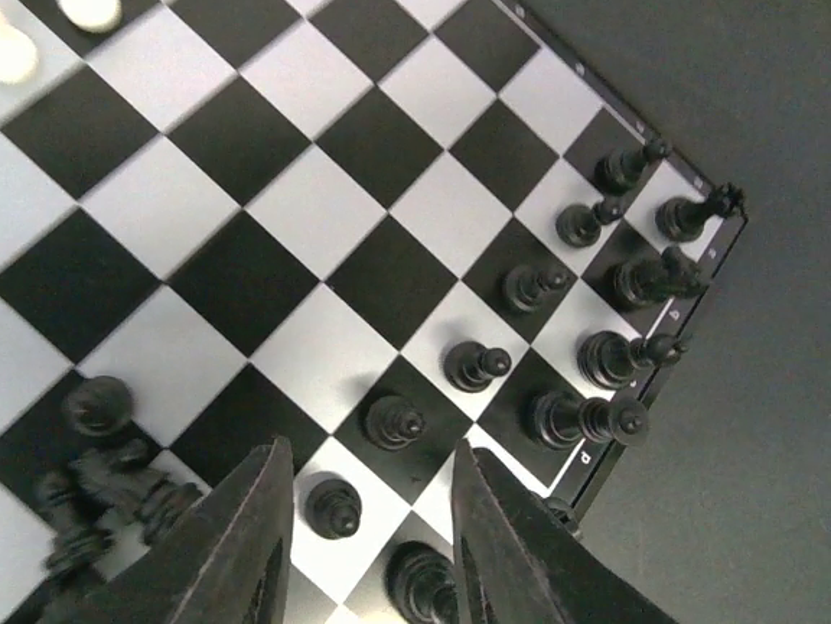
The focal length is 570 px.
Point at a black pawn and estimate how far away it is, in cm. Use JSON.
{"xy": [333, 507], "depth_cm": 14.7}
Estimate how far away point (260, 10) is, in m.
0.18
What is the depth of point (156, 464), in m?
0.15
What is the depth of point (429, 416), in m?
0.17
